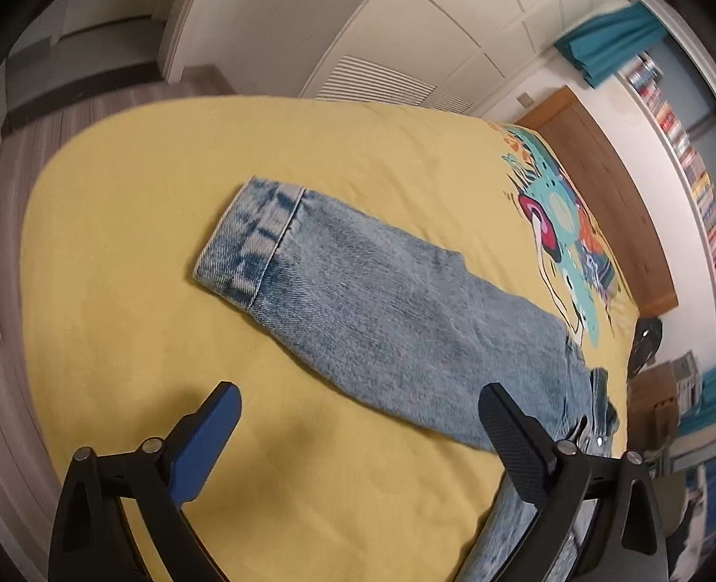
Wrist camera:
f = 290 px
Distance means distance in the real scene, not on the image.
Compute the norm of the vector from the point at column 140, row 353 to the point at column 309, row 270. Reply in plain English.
The Euclidean distance from the point at column 140, row 353 to the point at column 309, row 270 measures 129 mm.
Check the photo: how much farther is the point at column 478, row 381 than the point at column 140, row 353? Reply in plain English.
Along the optical axis, the point at column 478, row 381 is offset behind the point at column 140, row 353 by 108 mm.
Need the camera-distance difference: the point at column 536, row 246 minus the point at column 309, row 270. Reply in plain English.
The point at column 536, row 246 is farther from the camera than the point at column 309, row 270 by 316 mm.
